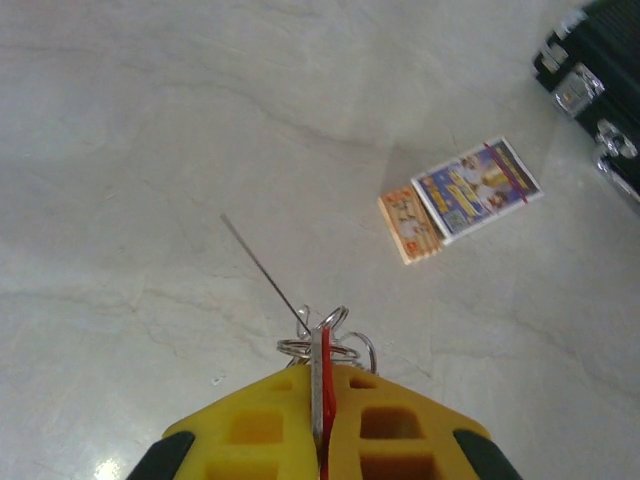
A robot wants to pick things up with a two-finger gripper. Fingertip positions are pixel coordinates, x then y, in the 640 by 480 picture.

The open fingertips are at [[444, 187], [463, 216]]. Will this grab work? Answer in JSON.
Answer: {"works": false, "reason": "too_narrow"}

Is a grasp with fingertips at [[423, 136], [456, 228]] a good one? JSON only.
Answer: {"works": false, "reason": "finger_hits_object"}

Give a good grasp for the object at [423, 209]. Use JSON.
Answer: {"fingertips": [[428, 162], [481, 243]]}

